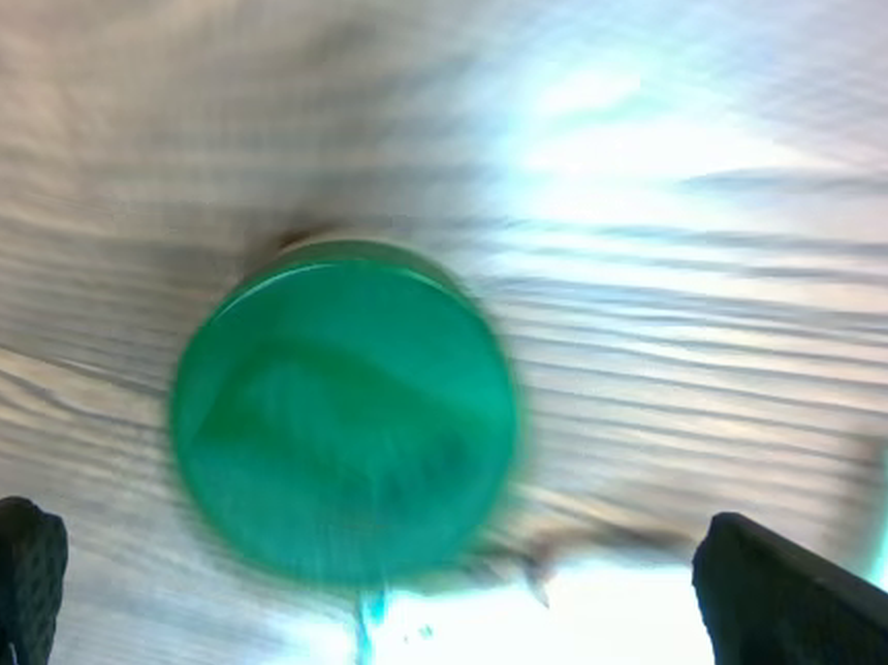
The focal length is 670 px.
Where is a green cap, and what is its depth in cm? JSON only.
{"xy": [345, 401], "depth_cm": 11.5}
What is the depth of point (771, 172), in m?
0.19
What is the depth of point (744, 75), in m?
0.18
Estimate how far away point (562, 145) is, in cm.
18.8
